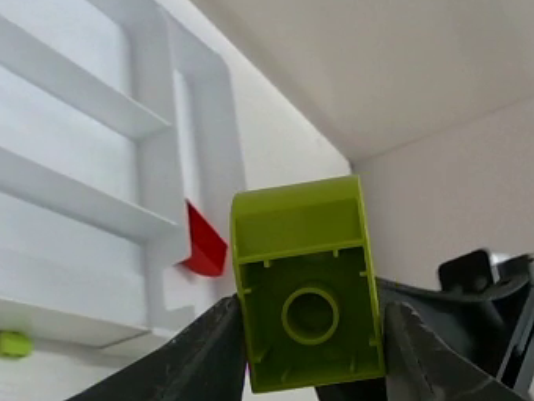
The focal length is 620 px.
Q1. The lime green brick at (305, 277) is fixed in place. Closer to the camera or farther from it: which way does the small green brick at (5, 343) have to go to reach it?
A1. closer

Q2. Do you think the lime green brick at (305, 277) is too wide for the gripper fingers if they open to 0.8 in? (Y/N)
A2. Y

Q3. For the lime green brick at (305, 277), the stationary target, which direction must the small green brick at (5, 343) be moved horizontally in the image?
A3. right

Q4. Down or up in the picture: which way must the lime green brick at (305, 277) go to end up at the small green brick at (5, 343)?
A4. down

